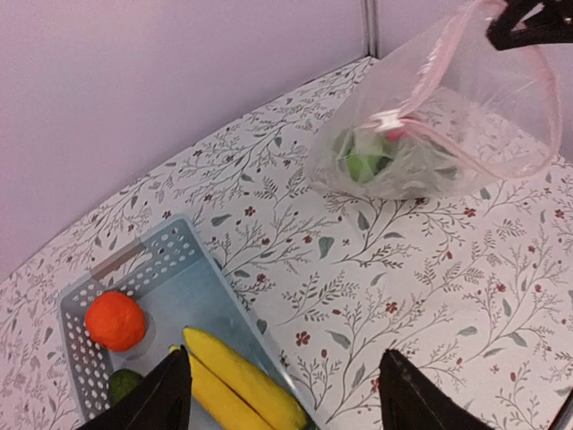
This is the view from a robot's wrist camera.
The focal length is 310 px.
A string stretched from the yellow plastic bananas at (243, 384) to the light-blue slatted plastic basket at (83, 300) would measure two hundred thirty-two millimetres.
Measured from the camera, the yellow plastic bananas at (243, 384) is two hundred sixty millimetres away.
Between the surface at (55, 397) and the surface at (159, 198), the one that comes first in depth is the surface at (55, 397).
